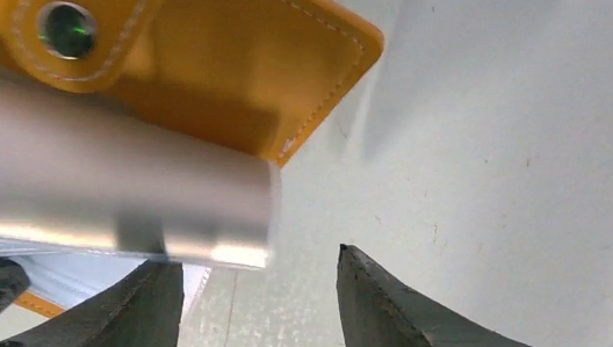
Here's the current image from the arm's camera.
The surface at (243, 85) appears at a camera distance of 4.5 inches.
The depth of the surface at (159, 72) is 4.4 inches.
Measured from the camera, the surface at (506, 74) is 6.2 inches away.
